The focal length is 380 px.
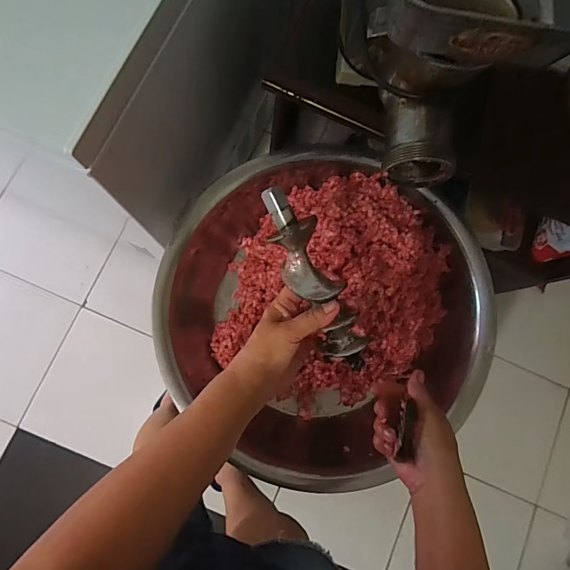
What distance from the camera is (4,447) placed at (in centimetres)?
111.8

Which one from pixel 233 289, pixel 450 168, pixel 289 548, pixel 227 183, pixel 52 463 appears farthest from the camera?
pixel 52 463

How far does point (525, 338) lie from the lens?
1.379 metres

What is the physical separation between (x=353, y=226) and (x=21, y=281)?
1.082m

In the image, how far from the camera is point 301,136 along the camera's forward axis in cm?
82.4

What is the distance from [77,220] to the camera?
1.199 metres

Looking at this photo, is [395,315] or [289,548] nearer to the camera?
[289,548]

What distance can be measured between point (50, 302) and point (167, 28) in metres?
0.974

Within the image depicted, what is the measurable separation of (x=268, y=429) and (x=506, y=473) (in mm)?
1059

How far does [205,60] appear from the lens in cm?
90.2

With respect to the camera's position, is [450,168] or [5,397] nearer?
[450,168]

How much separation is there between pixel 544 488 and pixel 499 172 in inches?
45.29

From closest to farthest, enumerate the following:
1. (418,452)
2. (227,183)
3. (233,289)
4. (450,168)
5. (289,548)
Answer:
(418,452), (450,168), (289,548), (227,183), (233,289)

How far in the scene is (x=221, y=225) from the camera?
785 millimetres

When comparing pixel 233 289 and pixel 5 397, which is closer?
pixel 233 289

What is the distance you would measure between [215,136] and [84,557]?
3.160 feet

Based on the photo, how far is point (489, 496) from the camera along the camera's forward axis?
50.94 inches

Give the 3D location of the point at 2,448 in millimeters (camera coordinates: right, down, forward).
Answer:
(-824, 477, 1117)

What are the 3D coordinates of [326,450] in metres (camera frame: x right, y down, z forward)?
(0.087, 0.348, 0.806)

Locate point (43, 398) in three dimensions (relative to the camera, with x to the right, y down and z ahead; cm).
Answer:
(-72.1, 33.8, 114.6)

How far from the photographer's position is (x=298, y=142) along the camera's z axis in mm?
834

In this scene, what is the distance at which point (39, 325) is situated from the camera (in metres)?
1.177

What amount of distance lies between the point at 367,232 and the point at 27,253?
3.585ft
